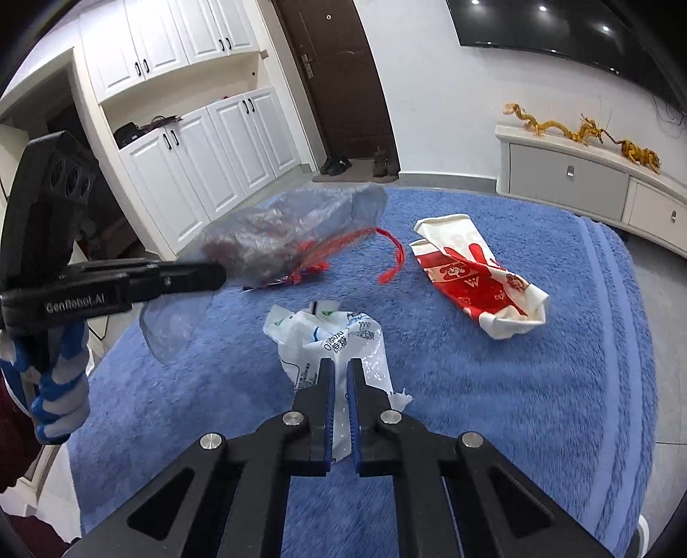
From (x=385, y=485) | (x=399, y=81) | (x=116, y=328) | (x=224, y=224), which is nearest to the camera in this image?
(x=385, y=485)

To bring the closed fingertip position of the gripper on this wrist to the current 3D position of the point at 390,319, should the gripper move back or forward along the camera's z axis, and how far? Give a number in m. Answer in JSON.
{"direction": "forward", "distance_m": 0.070}

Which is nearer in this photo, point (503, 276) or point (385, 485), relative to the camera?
point (385, 485)

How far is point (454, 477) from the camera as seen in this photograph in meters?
0.06

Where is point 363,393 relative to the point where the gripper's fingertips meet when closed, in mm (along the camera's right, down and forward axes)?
(8, -1, -35)

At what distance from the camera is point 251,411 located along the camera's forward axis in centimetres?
17.4

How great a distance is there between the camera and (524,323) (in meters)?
0.13

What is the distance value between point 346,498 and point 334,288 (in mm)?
176

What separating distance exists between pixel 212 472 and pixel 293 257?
0.425 feet

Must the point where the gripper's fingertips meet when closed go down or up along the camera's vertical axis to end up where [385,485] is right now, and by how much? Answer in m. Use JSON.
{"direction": "down", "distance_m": 0.065}

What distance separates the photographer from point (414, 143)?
1.25 meters

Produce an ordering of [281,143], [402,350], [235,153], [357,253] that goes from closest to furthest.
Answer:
[402,350]
[357,253]
[235,153]
[281,143]

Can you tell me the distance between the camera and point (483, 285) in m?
0.18

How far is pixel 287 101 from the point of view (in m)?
1.80

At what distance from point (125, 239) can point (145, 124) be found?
1.54 m

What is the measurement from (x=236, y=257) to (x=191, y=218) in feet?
5.88

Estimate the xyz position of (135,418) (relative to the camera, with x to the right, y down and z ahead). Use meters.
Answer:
(-0.210, 0.123, 0.189)

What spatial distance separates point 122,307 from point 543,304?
23.1 centimetres

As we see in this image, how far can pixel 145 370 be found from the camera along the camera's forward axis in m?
0.24

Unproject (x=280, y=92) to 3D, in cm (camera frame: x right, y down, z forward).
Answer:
(-51.9, -179.6, 174.8)

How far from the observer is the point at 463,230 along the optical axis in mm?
208

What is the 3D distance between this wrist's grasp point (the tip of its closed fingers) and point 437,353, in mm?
74

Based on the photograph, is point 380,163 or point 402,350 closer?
point 402,350

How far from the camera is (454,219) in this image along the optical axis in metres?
0.21

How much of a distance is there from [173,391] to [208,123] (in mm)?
1965

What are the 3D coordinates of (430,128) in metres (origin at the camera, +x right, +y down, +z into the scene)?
(0.479, -0.906, 1.132)

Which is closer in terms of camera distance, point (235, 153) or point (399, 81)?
point (399, 81)
